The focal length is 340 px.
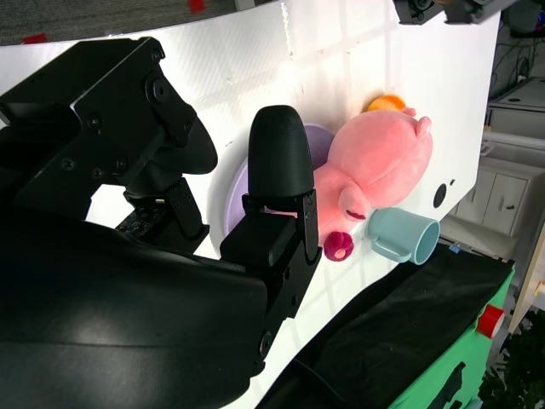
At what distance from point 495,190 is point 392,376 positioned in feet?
4.78

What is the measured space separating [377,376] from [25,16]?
1098mm

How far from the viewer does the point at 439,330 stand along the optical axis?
2.967 feet

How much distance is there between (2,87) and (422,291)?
1.05 metres

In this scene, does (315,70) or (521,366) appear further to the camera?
(521,366)

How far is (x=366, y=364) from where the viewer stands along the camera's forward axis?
839mm

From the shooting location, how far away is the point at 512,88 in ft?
7.69

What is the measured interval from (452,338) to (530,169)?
1391 mm

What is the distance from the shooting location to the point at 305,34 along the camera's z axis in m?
0.36

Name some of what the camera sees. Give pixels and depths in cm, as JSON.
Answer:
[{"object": "doll", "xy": [379, 163], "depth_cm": 32.7}]

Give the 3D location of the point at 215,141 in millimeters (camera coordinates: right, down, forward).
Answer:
(-57, -62, 322)

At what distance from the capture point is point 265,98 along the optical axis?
34.6cm

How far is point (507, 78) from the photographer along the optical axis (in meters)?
2.26

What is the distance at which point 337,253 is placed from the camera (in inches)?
13.61

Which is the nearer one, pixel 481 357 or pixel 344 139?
pixel 344 139

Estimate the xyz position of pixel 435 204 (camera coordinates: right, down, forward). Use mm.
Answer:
(354, -4, 736)

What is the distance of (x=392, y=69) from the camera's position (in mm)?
480
